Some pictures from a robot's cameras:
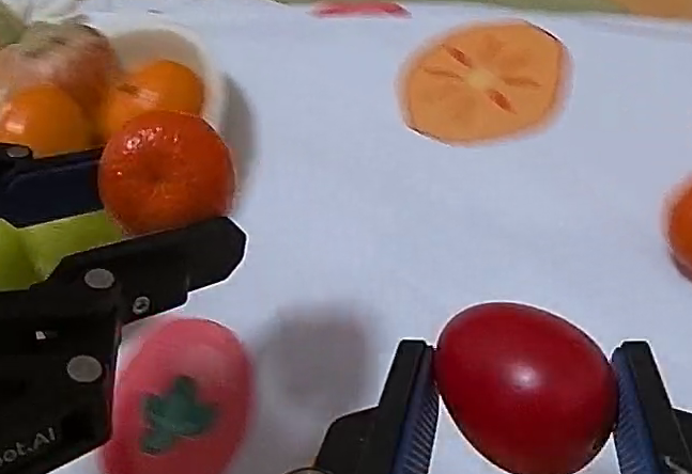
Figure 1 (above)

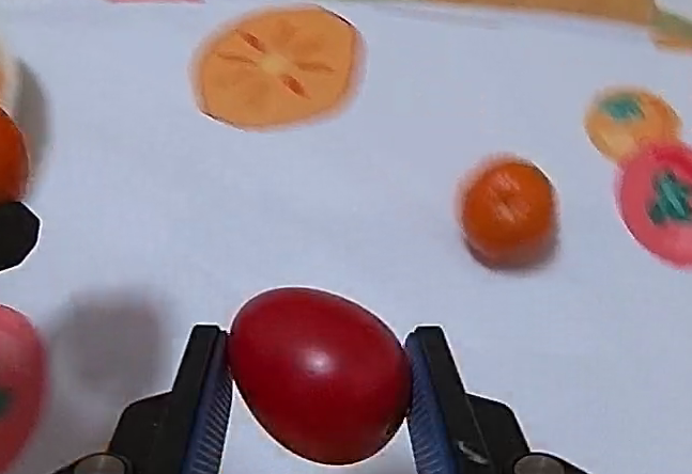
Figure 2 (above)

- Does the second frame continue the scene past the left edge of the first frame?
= no
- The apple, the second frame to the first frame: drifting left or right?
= right
